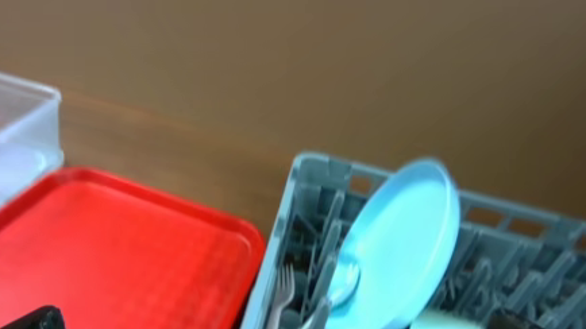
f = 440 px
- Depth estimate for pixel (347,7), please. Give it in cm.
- 59.5 centimetres
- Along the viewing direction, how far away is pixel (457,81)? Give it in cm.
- 61.4 centimetres
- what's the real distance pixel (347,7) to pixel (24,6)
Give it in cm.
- 52.8 centimetres
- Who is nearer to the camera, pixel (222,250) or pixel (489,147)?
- pixel (222,250)
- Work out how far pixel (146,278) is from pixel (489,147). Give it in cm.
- 50.6 centimetres
